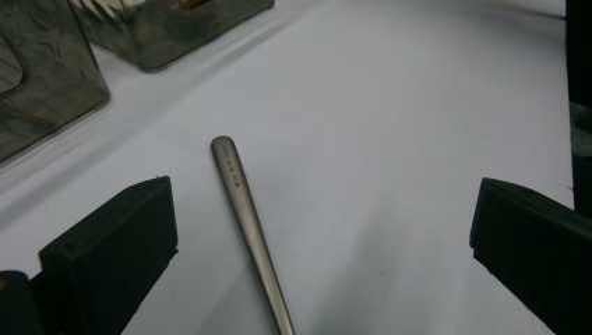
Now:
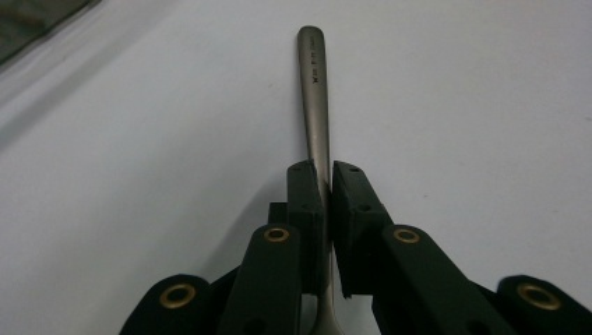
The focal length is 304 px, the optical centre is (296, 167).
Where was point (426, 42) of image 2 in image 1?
[379, 143]
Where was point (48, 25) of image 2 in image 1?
[57, 125]
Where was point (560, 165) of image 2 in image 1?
hidden
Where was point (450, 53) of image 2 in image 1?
[398, 152]
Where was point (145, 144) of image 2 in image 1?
hidden
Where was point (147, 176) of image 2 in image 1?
hidden
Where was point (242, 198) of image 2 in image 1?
[217, 281]
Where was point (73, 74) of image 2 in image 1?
[72, 166]
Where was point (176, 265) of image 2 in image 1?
out of view
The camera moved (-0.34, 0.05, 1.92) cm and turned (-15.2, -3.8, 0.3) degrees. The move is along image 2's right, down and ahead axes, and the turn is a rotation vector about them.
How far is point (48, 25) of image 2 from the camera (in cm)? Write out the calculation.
Same point in image 1: (57, 125)
Lens distortion: small
With the camera's turn undone = (57, 125) rotated by (15.2, 3.8, -0.3) degrees = (72, 43)
Shift in x = 72 − 48 = 24 px
Pixels from centre = 72 − 296 = -224 px
Depth = (focal length × move right − pixels from centre × move ahead) ÷ shift = (304 × (-0.34) − (-224) × 1.92) ÷ 24 = (-103.36 − (-430.08)) ÷ 24 = 326.72 ÷ 24 = 13.6 cm
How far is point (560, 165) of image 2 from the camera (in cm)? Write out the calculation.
Same point in image 1: hidden, so can't triangulate
Estimated depth ≈ 12.9 cm
